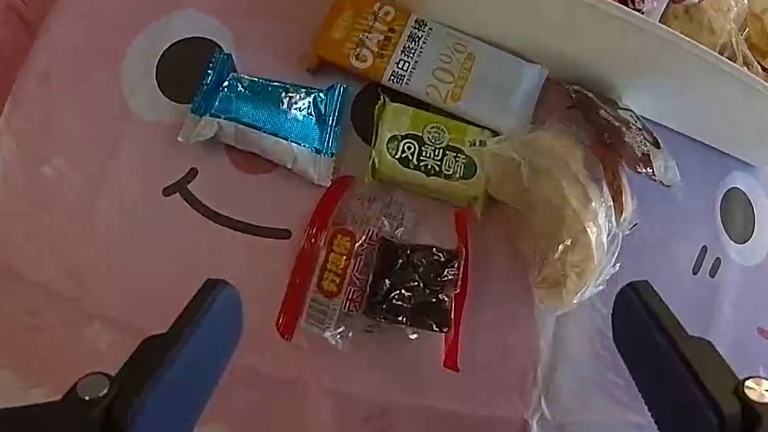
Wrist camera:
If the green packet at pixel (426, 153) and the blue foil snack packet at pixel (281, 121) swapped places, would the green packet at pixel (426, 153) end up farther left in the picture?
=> Yes
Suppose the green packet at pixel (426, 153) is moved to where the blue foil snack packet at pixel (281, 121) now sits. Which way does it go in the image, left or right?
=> Left
